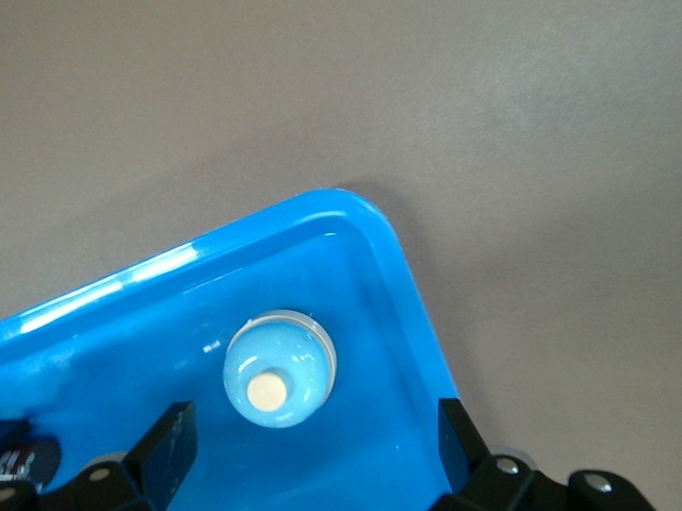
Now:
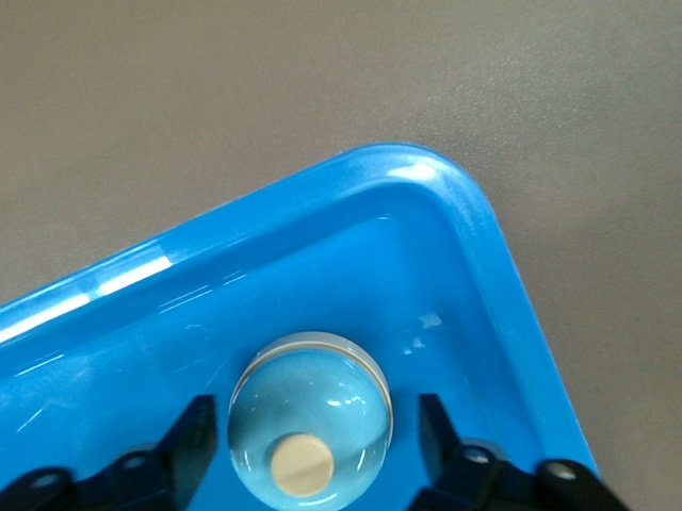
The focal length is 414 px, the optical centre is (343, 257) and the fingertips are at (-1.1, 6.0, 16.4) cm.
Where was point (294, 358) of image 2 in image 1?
[269, 326]
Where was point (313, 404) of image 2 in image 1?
[278, 357]
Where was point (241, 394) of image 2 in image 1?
[233, 348]
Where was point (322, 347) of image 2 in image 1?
[288, 320]
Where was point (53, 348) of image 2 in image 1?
[106, 316]
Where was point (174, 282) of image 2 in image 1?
[190, 274]
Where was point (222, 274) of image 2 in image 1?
[223, 268]
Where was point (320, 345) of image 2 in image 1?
[287, 319]
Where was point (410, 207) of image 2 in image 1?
[347, 228]
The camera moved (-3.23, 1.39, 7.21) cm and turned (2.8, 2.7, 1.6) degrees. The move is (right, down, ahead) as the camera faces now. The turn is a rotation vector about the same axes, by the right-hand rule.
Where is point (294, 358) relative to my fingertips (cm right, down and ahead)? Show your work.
Same point in image 1: (269, 326)
Lens distortion: small
Without the rotation = (269, 326) rotated by (-2.8, -2.7, -1.6) degrees = (250, 350)
Parallax in x = 250 - 294 = -44 px
Pixels from centre = 250 - 343 = -93 px
Depth = (focal length * move right - pixels from centre * move ahead) / parallax = (414 * (-3.23) - (-93) * 7.21) / (-44) = (-1337.22 - (-670.53)) / (-44) = -666.69 / (-44) = 15.2 cm
Right of the camera = (x - centre x) * depth / focal length = (294 - 343) * 15.2 / 414 = -1.8 cm
Down from the camera = (y - centre y) * depth / focal length = (358 - 257) * 15.2 / 414 = 3.7 cm
From the fingertips = (right, down, depth) - fingertips = (-1.8, 3.7, 15.2) - (-1.1, 6.0, 16.4) = (-0.7, -2.3, -1.2) cm
Between the fingers? no
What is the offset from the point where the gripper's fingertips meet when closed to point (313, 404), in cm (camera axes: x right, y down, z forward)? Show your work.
Same point in image 1: (278, 357)
Lens distortion: small
Without the rotation = (278, 357) rotated by (-2.8, -2.7, -1.6) degrees = (260, 382)
Parallax in x = 260 - 313 = -53 px
Pixels from centre = 260 - 343 = -83 px
Depth = (focal length * move right - pixels from centre * move ahead) / parallax = (414 * (-3.23) - (-83) * 7.21) / (-53) = (-1337.22 - (-598.43)) / (-53) = -738.79 / (-53) = 13.9 cm
Right of the camera = (x - centre x) * depth / focal length = (313 - 343) * 13.9 / 414 = -1.0 cm
Down from the camera = (y - centre y) * depth / focal length = (404 - 257) * 13.9 / 414 = 4.9 cm
From the fingertips = (right, down, depth) - fingertips = (-1.0, 4.9, 13.9) - (-1.1, 6.0, 16.4) = (0.1, -1.1, -2.5) cm
Between the fingers? maybe
